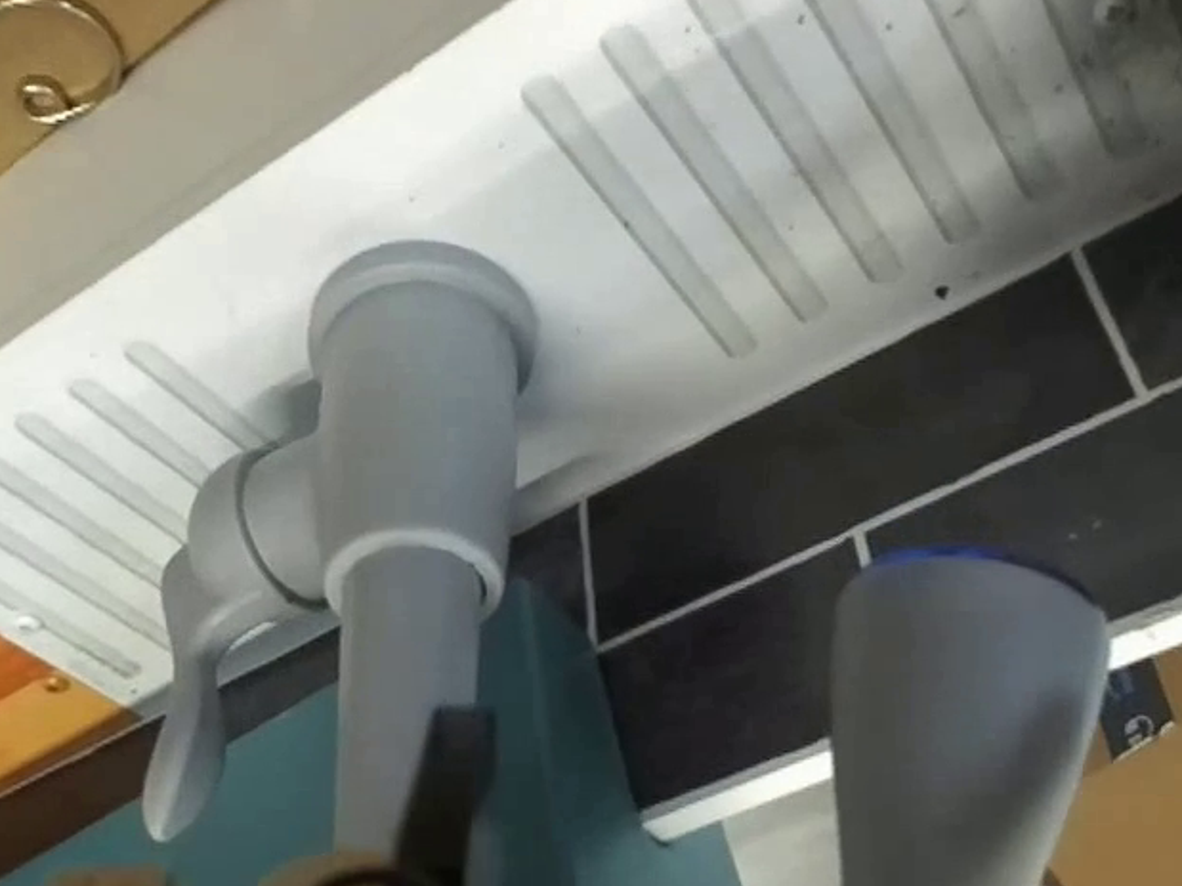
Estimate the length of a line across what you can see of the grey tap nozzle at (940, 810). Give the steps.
True size ~ 3.1 cm
Opposite edges: (836, 809), (1068, 813)
Apparent size = sqrt((1068 - 836)**2 + (813 - 809)**2) = 232 px
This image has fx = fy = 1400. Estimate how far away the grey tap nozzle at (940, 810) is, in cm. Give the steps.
Distance from the camera = focal length * true size / apparent size = 1400 * 3.1 / 232 = 18.7 cm
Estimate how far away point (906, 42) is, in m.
0.27
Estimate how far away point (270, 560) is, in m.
0.29
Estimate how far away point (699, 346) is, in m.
0.33
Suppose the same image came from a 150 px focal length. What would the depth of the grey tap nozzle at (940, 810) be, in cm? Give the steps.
Distance from the camera = focal length * true size / apparent size = 150 * 3.1 / 232 = 2.0 cm
